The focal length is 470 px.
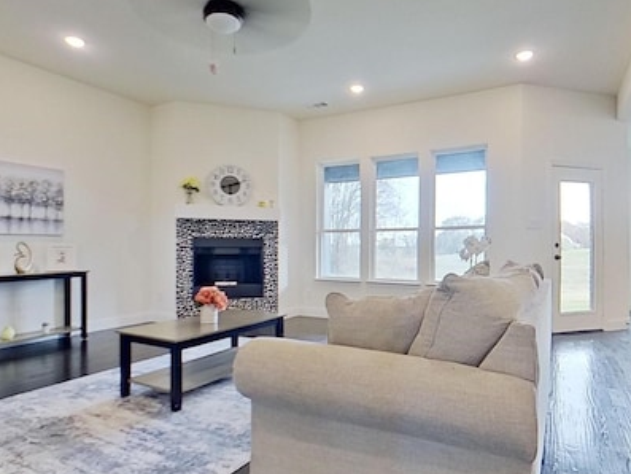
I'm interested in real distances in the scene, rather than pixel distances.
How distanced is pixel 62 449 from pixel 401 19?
3.91 meters

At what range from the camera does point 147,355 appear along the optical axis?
4407 mm

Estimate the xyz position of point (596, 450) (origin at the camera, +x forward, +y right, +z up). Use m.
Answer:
(2.35, 1.46, -1.11)

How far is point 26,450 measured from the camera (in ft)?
7.82

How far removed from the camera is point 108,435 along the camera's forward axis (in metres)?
2.58

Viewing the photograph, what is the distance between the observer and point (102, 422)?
2.76 metres

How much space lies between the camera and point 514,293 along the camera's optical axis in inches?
66.5

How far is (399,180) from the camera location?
657cm

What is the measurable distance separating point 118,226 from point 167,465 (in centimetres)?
449

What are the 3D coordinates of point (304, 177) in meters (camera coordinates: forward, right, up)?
(7.18, -0.17, 0.91)

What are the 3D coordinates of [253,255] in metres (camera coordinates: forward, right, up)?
(6.65, -0.88, -0.26)

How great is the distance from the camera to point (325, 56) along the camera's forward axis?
4777mm

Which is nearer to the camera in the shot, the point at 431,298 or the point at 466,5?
the point at 431,298

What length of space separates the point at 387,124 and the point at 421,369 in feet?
17.8

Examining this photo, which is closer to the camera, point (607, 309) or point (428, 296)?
point (428, 296)

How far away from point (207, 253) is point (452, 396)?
5.48m

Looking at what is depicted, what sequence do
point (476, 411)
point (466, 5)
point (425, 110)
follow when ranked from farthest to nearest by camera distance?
point (425, 110) > point (466, 5) > point (476, 411)

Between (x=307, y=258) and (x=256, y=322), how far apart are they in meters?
3.47

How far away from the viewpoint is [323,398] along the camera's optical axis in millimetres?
1583

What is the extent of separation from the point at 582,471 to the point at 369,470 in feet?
4.08

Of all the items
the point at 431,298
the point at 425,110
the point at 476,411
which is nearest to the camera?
the point at 476,411

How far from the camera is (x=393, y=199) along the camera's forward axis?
6.62 meters

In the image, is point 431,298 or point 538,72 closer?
point 431,298
